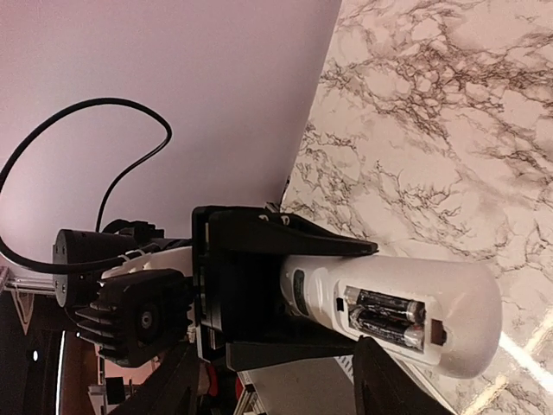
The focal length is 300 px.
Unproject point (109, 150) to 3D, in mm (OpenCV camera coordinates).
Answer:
(-356, -122, 589)

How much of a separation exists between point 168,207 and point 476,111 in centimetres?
66.0

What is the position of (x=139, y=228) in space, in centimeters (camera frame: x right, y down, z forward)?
(-12.5, 2.2, 26.7)

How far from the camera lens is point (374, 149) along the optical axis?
0.471m

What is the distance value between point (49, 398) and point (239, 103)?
15.332 feet

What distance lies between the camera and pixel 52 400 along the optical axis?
2.743 m

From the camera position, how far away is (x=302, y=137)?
676 mm

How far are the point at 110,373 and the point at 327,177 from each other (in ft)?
12.516

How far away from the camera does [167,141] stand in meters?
0.628

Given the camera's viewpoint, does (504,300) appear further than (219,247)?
Yes

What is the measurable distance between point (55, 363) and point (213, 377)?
9.393 ft

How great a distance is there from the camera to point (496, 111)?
0.278 meters

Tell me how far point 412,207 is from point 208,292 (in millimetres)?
338

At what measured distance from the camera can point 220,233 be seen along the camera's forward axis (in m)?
0.163

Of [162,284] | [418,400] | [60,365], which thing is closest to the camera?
[418,400]

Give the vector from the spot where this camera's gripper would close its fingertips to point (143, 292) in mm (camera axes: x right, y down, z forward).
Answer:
(-53, -16, 15)

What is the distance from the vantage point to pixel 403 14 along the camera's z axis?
40.5cm

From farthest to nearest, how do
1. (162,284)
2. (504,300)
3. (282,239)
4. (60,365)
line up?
(60,365), (504,300), (282,239), (162,284)

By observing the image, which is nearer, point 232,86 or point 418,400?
point 418,400

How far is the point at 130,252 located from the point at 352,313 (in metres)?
0.155

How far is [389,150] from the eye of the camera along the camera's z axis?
44.2cm

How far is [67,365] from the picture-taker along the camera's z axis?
124.21 inches

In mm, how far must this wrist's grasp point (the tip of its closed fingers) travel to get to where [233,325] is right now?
75

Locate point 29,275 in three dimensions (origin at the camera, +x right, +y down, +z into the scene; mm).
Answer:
(-697, 203, 654)

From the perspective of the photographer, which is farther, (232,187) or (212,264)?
(232,187)

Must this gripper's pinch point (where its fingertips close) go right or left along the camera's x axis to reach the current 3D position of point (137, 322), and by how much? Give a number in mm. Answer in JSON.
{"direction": "left", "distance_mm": 54}

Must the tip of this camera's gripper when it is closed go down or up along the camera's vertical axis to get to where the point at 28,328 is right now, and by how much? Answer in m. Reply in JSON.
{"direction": "down", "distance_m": 1.706}
